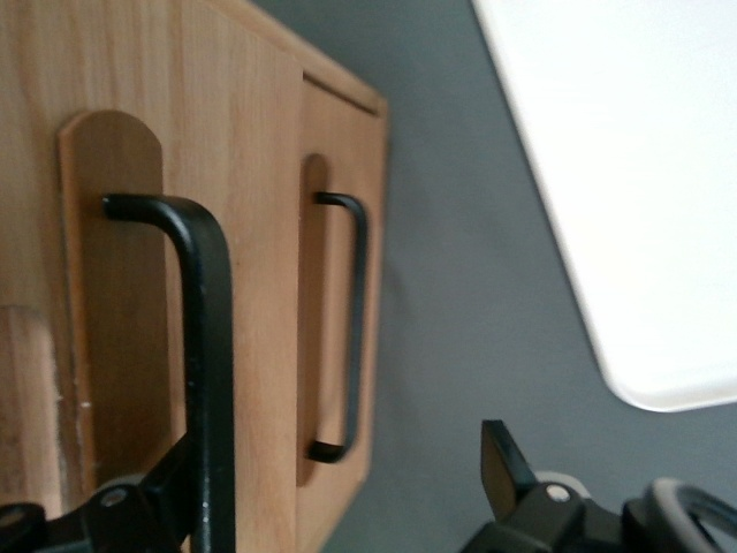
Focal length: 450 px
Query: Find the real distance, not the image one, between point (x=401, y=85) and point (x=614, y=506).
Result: Around 381 millimeters.
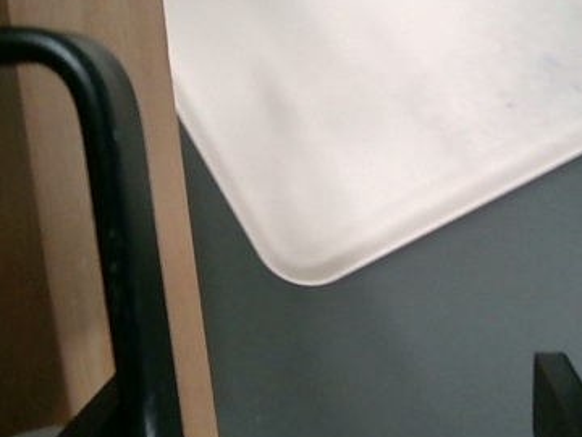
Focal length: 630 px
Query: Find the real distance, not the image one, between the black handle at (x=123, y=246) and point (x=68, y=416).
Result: Around 63 millimeters.
